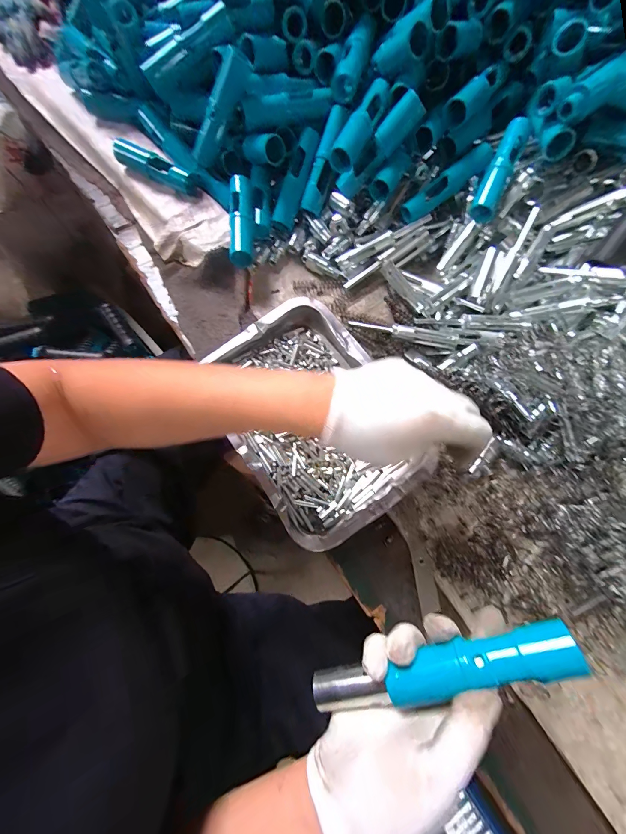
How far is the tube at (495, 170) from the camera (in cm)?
39.6
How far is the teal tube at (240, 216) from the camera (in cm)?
40.7
